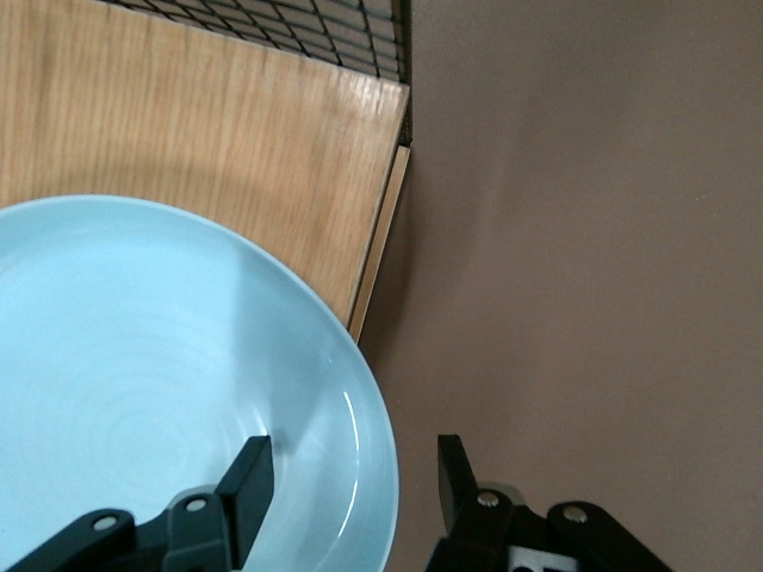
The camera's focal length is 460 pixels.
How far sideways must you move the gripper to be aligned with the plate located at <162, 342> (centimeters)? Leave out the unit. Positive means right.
-7
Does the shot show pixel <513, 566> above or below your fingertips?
below
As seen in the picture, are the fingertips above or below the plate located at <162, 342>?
below
